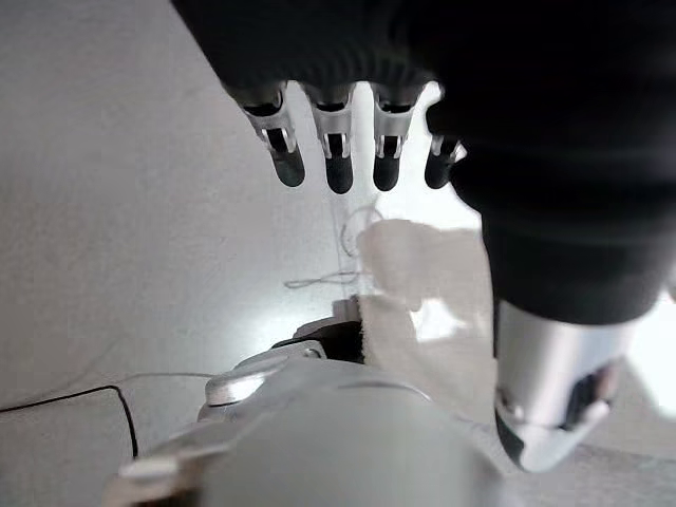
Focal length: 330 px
Camera distance of point (240, 18)?

6.1 centimetres.

Please determine how far apart point (520, 341) and point (240, 18) are.

8.6 centimetres.

What is the depth separation between point (520, 341) and point (303, 419), the farther of the two?

11.4 centimetres.

Quick check: how far is point (303, 419) from point (504, 425)?

12.5 centimetres.

What depth does the camera see point (498, 370) at?

8.6 centimetres.

How far into the scene is point (504, 425), counting from the camera?

9.0 centimetres.

